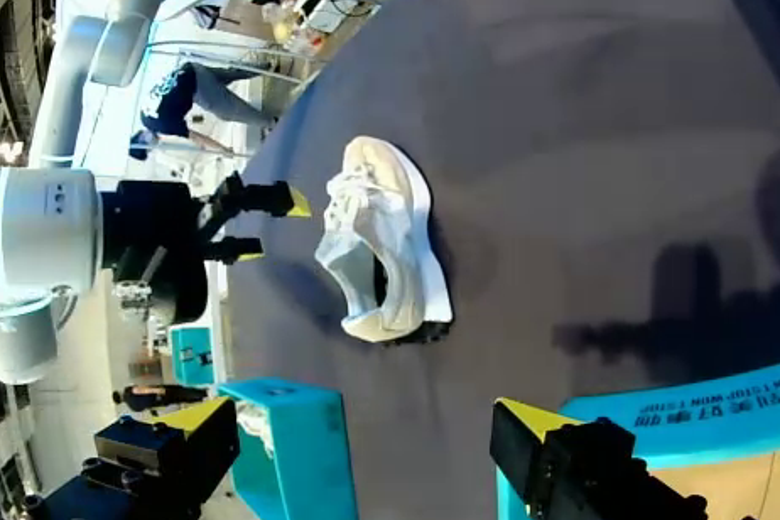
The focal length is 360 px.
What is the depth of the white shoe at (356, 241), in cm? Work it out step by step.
True size ≈ 13.3 cm
Edge pixels: (318, 249), (426, 229)
Size in pixels = √((426 − 318)² + (249 − 229)²) = 110 px
Distance from the camera = focal length × true size ÷ size in pixels = 360 × 13.3 ÷ 110 = 43.5 cm
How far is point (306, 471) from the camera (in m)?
0.526
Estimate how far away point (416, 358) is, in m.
0.459
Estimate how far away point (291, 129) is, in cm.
78.5
